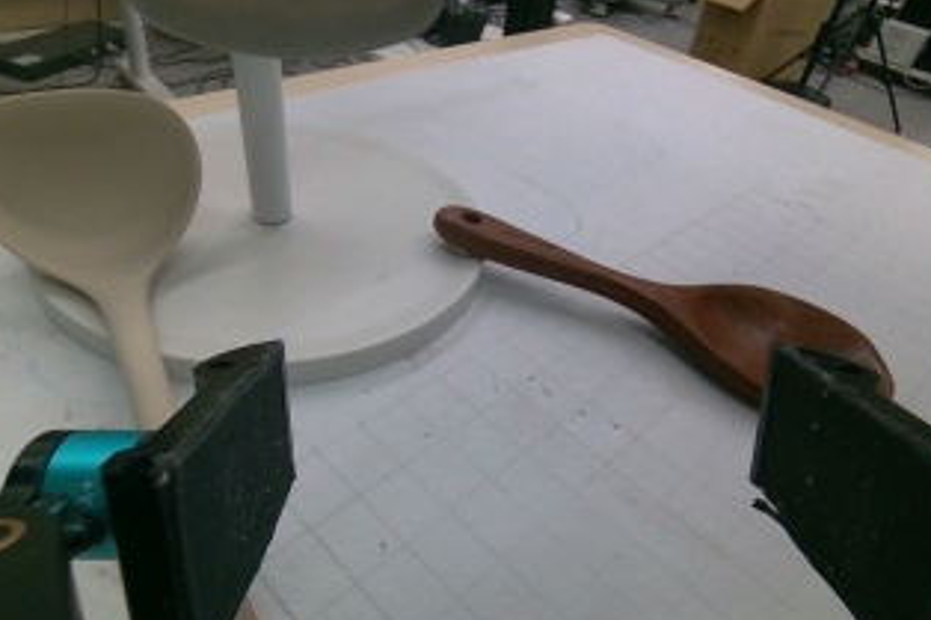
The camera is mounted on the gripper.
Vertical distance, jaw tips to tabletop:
103 millimetres
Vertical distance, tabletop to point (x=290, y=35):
106 millimetres
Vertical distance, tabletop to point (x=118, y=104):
67 millimetres
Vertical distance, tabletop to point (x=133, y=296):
17 millimetres
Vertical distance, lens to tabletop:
183 millimetres
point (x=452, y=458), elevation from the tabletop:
0 millimetres
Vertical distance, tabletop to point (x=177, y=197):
34 millimetres
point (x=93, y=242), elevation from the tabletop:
23 millimetres
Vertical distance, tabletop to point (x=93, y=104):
67 millimetres
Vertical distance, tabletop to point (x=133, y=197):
34 millimetres
